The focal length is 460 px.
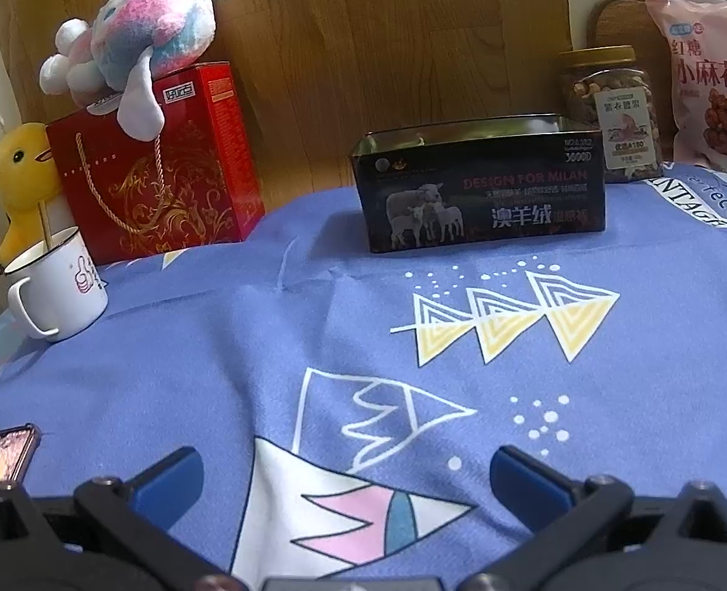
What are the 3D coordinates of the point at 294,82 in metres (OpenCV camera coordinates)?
(-0.080, -0.256, 0.500)

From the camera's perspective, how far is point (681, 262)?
0.892 ft

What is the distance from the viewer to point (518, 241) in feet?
1.118

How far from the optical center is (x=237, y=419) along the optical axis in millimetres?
230

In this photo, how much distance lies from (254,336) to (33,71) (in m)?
0.552

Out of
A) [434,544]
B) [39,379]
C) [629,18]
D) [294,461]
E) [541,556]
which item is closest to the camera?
[541,556]

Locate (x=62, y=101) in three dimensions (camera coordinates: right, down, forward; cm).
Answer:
(-40.5, -27.8, 48.7)

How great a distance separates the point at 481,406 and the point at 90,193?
1.510ft

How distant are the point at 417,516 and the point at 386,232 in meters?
0.241

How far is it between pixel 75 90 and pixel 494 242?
45.0cm

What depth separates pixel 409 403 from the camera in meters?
0.215

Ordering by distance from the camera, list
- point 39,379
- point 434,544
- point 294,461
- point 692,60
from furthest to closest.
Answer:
point 692,60 > point 39,379 > point 294,461 > point 434,544

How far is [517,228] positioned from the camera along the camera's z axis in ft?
1.141

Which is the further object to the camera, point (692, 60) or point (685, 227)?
point (692, 60)

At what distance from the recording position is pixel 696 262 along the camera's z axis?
267mm

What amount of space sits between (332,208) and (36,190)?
0.349m

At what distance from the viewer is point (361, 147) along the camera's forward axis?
0.396 metres

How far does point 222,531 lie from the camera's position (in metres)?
0.172

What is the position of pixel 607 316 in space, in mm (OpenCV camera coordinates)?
(145, 9, 246)

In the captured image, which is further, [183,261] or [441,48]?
[441,48]

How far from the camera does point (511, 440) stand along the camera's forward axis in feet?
0.620

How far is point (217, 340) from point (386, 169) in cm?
17.6

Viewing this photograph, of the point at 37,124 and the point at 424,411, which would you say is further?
the point at 37,124
